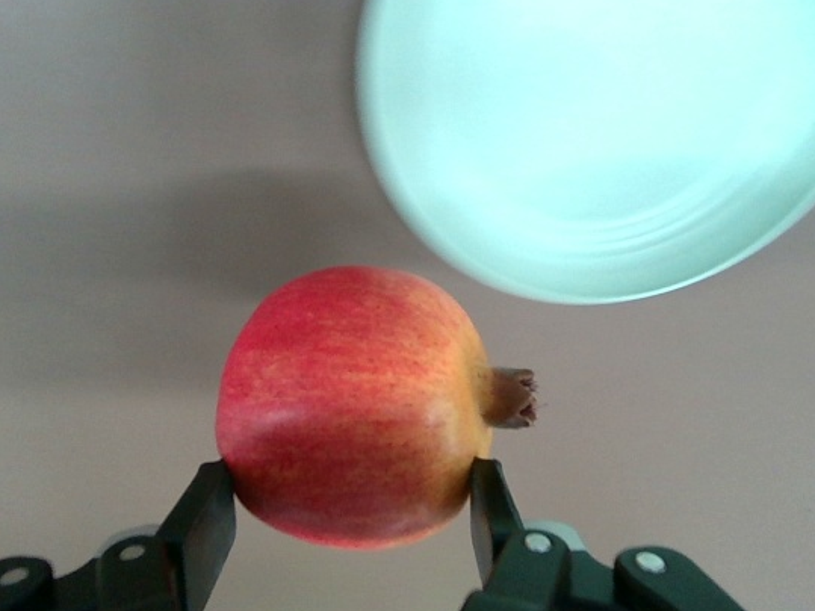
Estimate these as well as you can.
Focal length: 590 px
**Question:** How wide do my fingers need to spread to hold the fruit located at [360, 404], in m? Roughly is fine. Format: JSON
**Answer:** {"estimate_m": 0.07}

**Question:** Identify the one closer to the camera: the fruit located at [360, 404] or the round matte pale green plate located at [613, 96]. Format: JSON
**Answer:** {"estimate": "fruit"}

